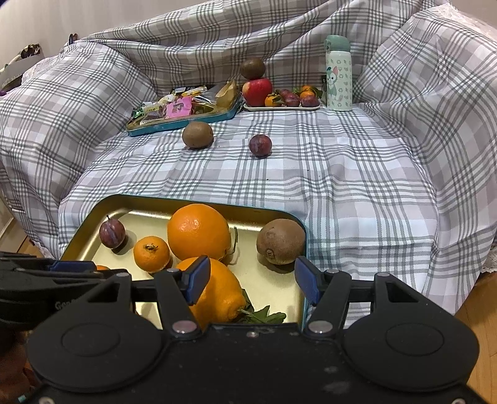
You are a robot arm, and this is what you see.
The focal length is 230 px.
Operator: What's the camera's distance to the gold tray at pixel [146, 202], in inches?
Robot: roughly 12.3 inches
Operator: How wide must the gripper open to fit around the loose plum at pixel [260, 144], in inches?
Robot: roughly 1.5 inches
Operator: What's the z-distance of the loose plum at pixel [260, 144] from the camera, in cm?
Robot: roughly 35.9 centimeters
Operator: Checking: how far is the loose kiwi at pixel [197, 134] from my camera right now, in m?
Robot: roughly 0.406 meters
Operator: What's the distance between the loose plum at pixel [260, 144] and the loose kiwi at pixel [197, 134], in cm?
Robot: roughly 12.8 centimeters
